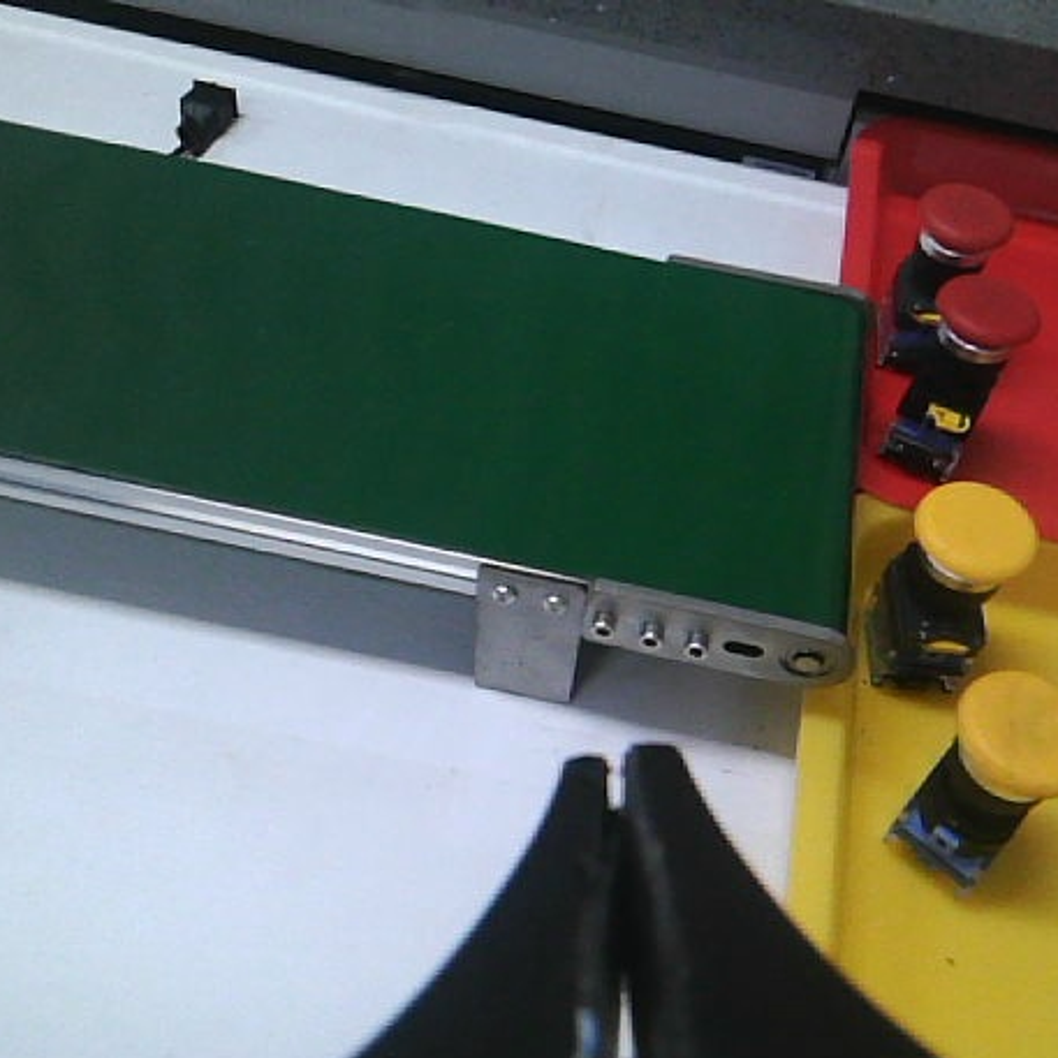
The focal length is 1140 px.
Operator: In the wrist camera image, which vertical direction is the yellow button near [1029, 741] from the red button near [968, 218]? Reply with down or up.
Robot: Down
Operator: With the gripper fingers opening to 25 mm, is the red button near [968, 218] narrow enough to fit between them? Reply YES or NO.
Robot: NO
